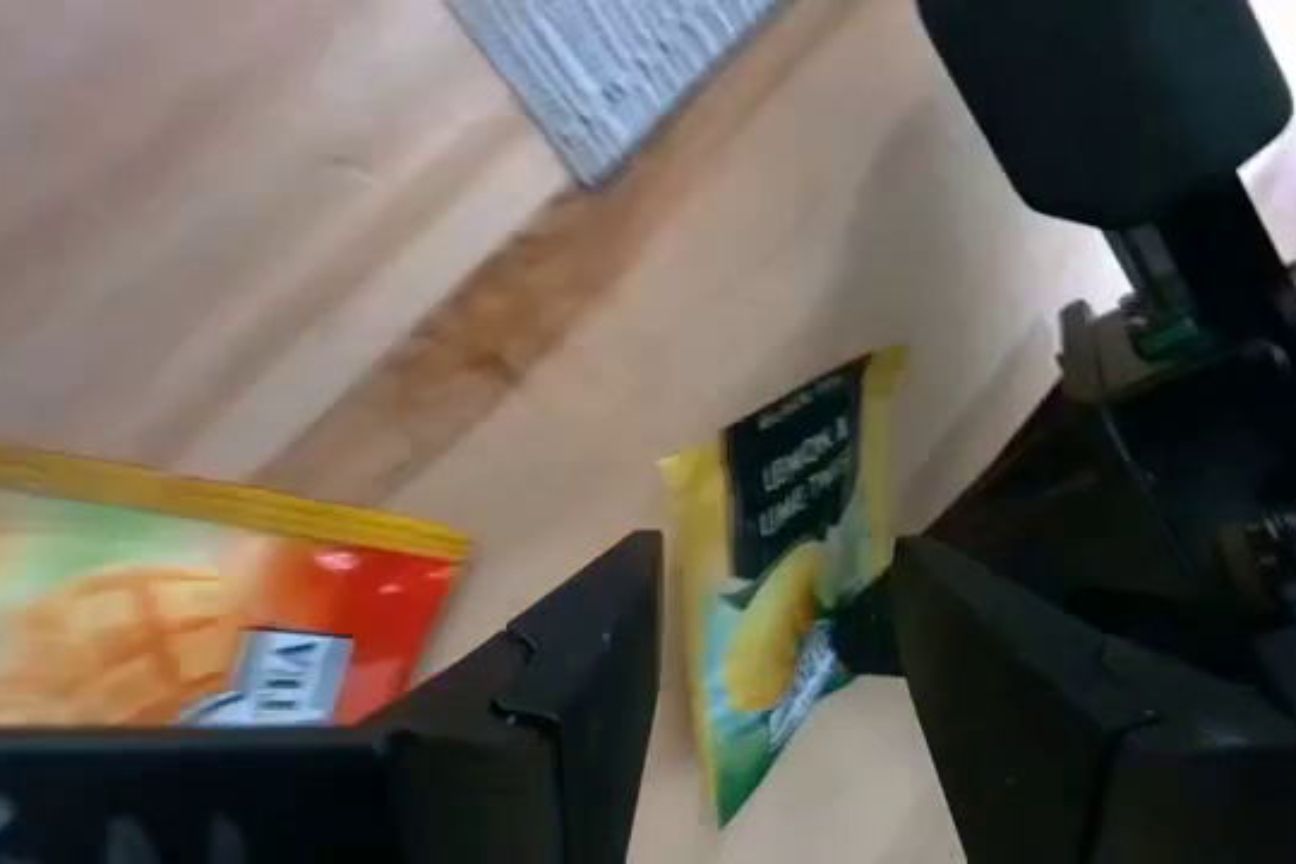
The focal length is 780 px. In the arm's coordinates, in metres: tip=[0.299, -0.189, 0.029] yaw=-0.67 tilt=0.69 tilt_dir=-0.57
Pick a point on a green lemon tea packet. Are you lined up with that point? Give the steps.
Green lemon tea packet: at (795, 558)
Where the gripper would land if lowered vertically: (711, 532)
Offset right in the picture ≈ 0.017 m
Offset up in the picture ≈ -0.008 m
Picture right, in the arm's axes = (cos(yaw), sin(yaw)) = (cos(-0.67), sin(-0.67)) = (0.784, -0.621)
Picture up, in the arm's axes = (-sin(yaw), cos(yaw)) = (0.621, 0.784)
Move = offset right × picture right + offset up × picture up = 0.017 × (0.784, -0.621) + (-0.008) × (0.621, 0.784) = (0.008, -0.017) m
New position = tip + move = (0.299, -0.189) + (0.008, -0.017) = (0.307, -0.206) m
Distance to move = √(0.008² + (-0.017)²) = 0.019 m
Lined up (within 0.02 m)? 0.019 < 0.02, so yes
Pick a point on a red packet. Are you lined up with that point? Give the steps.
Red packet: at (166, 610)
Where the gripper would land if lowered vertically: (711, 532)
Offset right in the picture ≈ -0.070 m
Offset up in the picture ≈ 0.010 m, after correcting for the viewing angle (in raw pixels, the point is below the landing spot)
Picture right, in the arm's axes = (cos(yaw), sin(yaw)) = (cos(-0.67), sin(-0.67)) = (0.784, -0.621)
Picture up, in the arm's axes = (-sin(yaw), cos(yaw)) = (0.621, 0.784)
Move = offset right × picture right + offset up × picture up = -0.070 × (0.784, -0.621) + 0.010 × (0.621, 0.784) = (-0.049, 0.051) m
New position = tip + move = (0.299, -0.189) + (-0.049, 0.051) = (0.250, -0.138) m
Distance to move = √((-0.049)² + 0.051²) = 0.071 m
Lined up (within 0.02 m)? 0.071 ≥ 0.02, so no
